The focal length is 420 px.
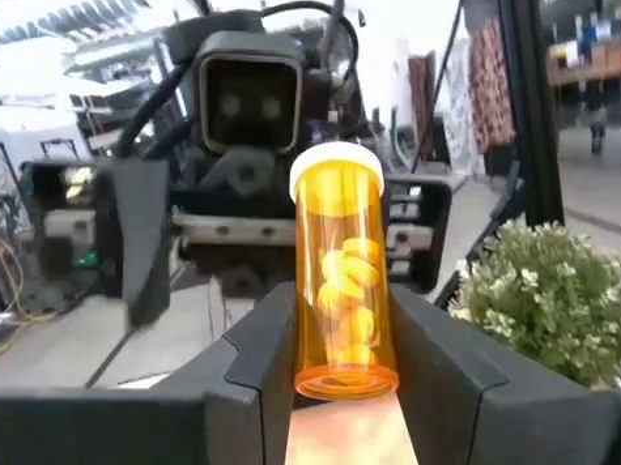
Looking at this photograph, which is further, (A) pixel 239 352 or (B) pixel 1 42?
(B) pixel 1 42

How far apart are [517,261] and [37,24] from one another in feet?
18.532

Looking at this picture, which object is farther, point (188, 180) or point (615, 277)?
point (615, 277)

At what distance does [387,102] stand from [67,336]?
425.3 cm

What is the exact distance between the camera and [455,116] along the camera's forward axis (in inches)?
182.69

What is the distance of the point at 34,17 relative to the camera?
4.390 m

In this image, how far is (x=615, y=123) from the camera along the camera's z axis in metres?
4.228

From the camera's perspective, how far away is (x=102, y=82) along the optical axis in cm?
513.1

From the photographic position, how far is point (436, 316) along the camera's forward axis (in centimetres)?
8.5

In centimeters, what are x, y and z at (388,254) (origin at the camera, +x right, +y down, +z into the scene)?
(3.7, 1.0, 20.1)

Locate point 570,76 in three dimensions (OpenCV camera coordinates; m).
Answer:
(2.574, -1.548, 4.234)

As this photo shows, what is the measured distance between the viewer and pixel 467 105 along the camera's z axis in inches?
176.86

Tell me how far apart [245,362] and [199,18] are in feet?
0.736

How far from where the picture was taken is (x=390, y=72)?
5.087 metres

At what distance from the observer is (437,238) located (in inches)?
7.64

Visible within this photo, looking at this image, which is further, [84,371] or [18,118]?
[18,118]

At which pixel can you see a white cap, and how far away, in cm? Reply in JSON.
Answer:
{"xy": [335, 152], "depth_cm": 11.2}

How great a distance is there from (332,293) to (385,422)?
0.487m
